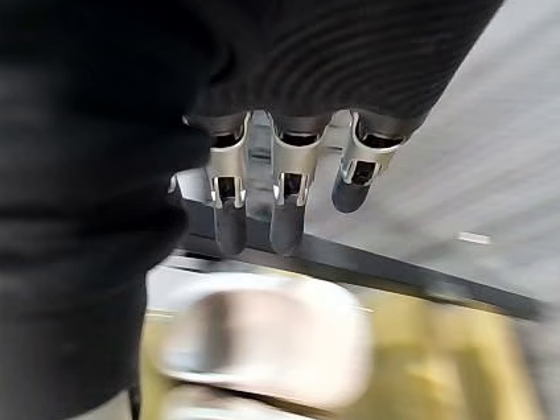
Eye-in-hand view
From the camera, how far is point (556, 192) (inches)?
Answer:
~22.4 in
Report the depth value at point (301, 188). [inches]
Answer:
~5.9 in
Compare point (163, 105) with point (423, 169): which one is closer to the camera?
Answer:
point (163, 105)
How much distance separates the camera from point (498, 192) (inches)?
Answer:
~24.7 in
Need depth of point (248, 382) from the camera. [inches]
Answer:
~10.2 in
distance from camera to point (299, 21) (inches)?
Answer:
~2.1 in
